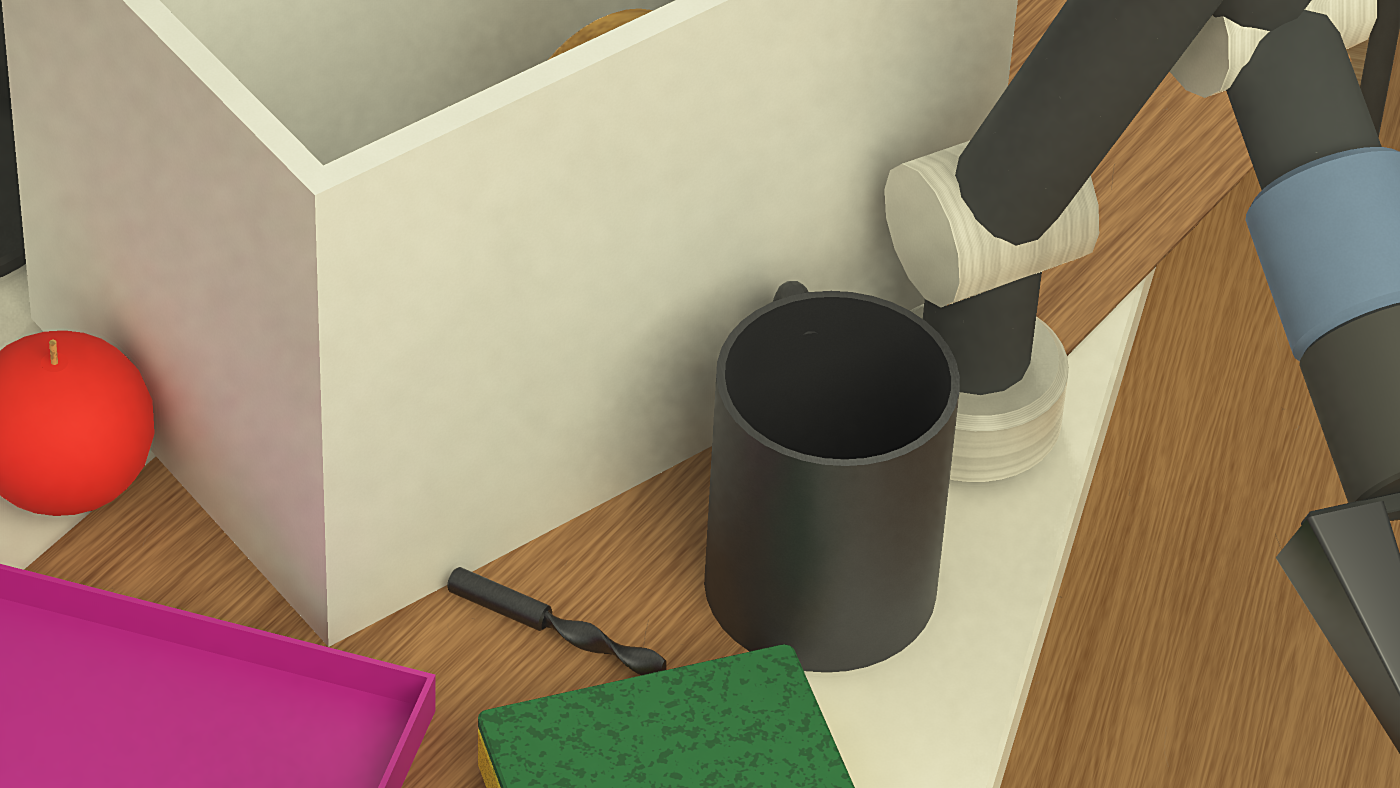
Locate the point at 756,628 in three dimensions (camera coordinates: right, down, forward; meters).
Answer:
(0.020, 0.083, 1.636)

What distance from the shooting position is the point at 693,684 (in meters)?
1.600

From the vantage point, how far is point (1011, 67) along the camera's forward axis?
186.8cm

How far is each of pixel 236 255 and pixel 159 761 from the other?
0.180 metres

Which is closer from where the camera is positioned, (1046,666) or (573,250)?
(573,250)

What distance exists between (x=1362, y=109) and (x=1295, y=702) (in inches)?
42.85

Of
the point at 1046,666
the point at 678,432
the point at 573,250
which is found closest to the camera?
the point at 573,250

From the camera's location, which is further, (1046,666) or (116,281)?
(1046,666)

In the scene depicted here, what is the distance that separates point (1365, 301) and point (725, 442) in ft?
0.804

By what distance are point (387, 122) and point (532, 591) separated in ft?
0.745

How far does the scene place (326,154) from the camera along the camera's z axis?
1.782m

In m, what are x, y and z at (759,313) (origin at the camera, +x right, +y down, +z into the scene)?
(0.021, -0.028, 1.614)

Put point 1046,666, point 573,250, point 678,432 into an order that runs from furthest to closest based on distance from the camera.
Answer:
point 1046,666 > point 678,432 > point 573,250

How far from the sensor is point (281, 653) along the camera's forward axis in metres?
1.622

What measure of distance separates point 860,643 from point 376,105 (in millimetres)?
307

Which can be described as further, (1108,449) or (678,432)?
(1108,449)

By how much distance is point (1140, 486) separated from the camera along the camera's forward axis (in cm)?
265.7

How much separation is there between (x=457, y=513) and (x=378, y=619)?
0.048m

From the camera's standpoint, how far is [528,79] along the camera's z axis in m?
1.525

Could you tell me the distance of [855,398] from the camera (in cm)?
165.6

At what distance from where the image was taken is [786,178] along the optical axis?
64.61 inches

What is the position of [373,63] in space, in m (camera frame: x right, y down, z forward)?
(-0.124, -0.126, 1.767)

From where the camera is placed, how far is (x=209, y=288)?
62.60 inches
